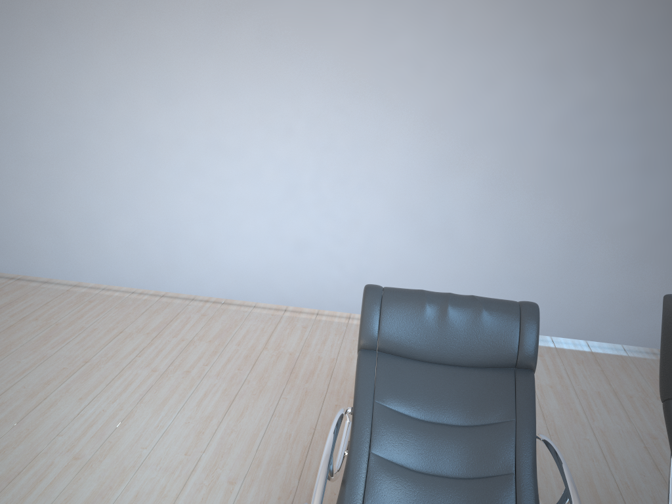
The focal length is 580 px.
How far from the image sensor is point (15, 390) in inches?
129

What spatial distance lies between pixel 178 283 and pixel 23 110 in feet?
5.60

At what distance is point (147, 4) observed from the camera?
3.95 m

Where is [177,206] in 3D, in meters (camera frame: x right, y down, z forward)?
(-1.19, -0.34, 4.36)

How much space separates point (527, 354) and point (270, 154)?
96.7 inches

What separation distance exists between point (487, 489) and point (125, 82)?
3.56 metres

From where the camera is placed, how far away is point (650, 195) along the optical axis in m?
3.83

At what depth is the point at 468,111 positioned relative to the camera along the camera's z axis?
3845mm

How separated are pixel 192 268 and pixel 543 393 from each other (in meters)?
2.66

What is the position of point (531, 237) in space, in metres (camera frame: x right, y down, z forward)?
(1.36, -0.10, 4.04)

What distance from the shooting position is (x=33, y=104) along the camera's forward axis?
429cm

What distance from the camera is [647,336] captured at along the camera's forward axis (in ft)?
13.5

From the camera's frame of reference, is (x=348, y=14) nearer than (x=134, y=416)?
No

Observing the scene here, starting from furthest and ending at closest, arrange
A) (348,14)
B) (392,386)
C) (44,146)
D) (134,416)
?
(44,146) > (348,14) > (134,416) > (392,386)

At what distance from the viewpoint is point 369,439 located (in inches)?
84.3

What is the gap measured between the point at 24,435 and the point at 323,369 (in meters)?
1.68

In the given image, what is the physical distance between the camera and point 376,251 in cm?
424

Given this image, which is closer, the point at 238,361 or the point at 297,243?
the point at 238,361

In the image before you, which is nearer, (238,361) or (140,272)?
(238,361)

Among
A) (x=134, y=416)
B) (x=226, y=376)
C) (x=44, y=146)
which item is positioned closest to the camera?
(x=134, y=416)

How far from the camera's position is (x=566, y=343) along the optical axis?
4235 millimetres

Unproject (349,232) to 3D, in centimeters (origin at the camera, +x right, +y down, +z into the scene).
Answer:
(10, -14, 423)

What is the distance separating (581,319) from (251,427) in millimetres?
2501
